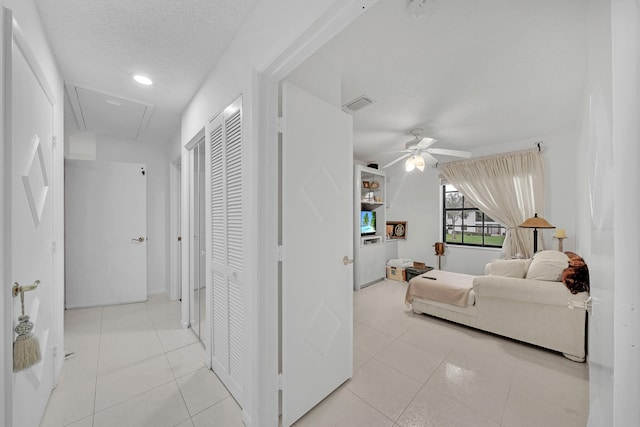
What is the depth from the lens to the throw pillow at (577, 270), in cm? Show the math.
Opposite edges: (573, 252), (575, 294)
Physical size parallel to the image plane ≈ 37.4 cm
Size in pixels = sqrt((575 - 573)^2 + (294 - 252)^2) = 42 px
Focal length ≈ 240 px
Distance = focal length * physical size / size in pixels = 240 * 37.4 / 42 = 213.7 cm
